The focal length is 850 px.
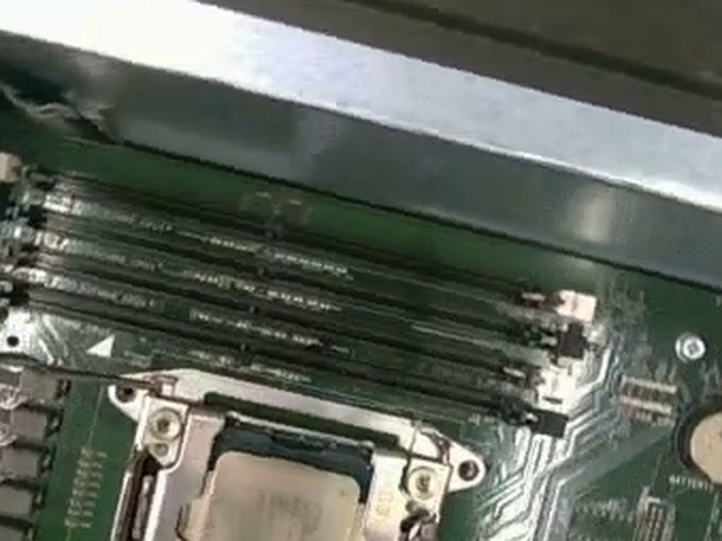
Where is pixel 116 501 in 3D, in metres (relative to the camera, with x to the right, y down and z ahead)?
(-0.065, 0.061, 0.218)

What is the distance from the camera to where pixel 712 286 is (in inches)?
9.20

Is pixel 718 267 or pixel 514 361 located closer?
pixel 718 267

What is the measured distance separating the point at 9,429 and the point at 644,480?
6.75 inches

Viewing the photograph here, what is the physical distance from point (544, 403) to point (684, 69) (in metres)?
0.153

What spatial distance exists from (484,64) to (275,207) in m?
0.148

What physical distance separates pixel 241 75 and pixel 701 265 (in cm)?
15.9

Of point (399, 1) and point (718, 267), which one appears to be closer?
point (399, 1)

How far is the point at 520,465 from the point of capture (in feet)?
0.760

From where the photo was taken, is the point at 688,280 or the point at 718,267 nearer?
the point at 718,267

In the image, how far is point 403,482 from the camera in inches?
8.76

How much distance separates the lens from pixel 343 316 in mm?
224

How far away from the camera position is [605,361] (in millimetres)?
234

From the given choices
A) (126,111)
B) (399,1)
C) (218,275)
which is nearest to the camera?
(399,1)

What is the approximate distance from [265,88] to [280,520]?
162 mm

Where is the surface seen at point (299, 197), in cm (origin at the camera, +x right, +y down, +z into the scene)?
(-1.7, -1.9, 22.3)

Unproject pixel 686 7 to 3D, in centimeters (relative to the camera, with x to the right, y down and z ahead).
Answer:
(2.9, -2.3, 7.8)

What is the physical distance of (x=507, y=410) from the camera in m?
0.226

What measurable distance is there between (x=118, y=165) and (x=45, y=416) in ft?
0.222

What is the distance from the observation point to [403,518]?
22.3 centimetres

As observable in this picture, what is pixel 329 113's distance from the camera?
8.0cm

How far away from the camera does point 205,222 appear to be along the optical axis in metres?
0.220

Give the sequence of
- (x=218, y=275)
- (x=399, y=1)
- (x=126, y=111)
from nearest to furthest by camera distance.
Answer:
(x=399, y=1) → (x=126, y=111) → (x=218, y=275)
